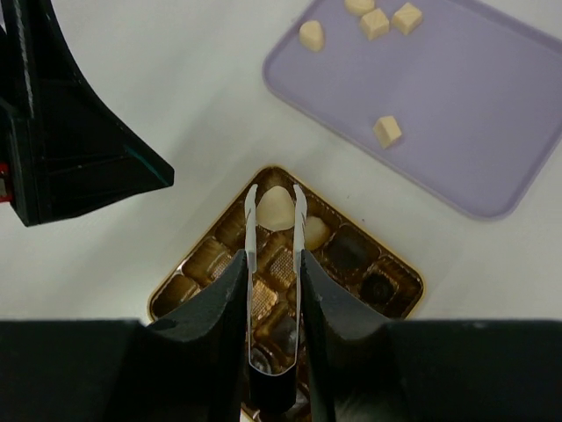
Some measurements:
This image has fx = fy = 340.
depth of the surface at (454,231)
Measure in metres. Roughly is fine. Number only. 0.34
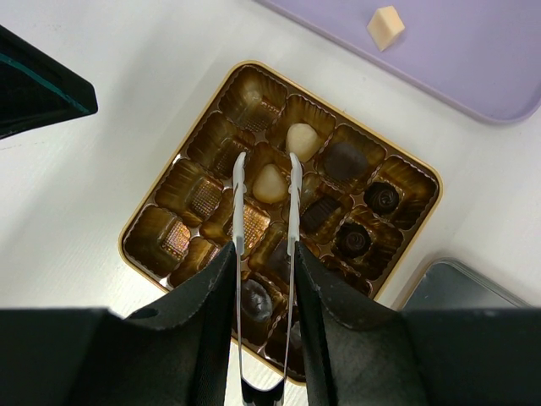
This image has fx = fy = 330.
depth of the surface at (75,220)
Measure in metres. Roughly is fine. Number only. 0.31
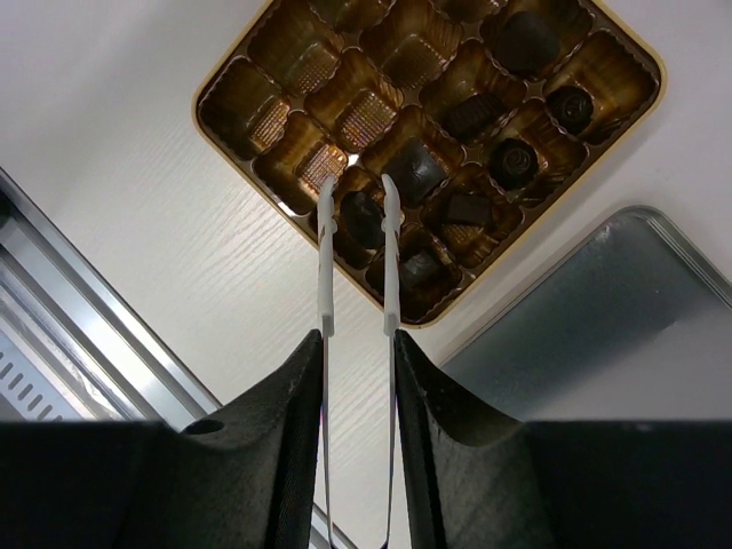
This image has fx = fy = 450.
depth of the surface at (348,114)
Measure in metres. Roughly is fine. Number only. 0.26
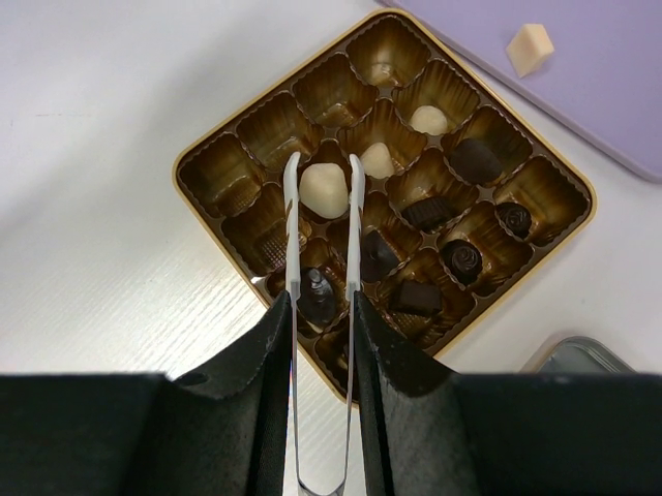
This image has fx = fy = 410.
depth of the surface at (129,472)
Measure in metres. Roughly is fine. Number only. 0.03
